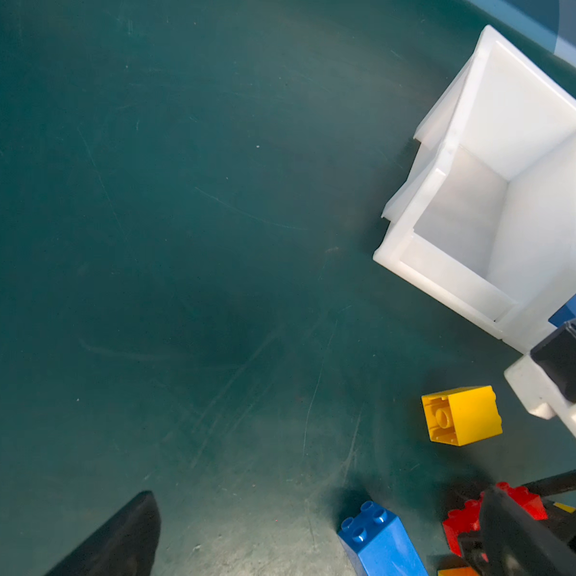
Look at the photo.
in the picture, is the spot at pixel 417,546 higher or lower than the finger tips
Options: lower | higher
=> lower
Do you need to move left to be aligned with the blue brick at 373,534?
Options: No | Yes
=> No
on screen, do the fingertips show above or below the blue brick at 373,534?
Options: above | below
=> above
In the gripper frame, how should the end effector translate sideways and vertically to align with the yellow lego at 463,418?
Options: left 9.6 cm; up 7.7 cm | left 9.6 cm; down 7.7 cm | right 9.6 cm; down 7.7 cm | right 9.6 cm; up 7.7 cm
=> right 9.6 cm; down 7.7 cm
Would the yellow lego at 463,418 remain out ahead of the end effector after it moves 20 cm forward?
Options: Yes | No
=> No
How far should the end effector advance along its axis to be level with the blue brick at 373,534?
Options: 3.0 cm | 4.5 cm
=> 4.5 cm
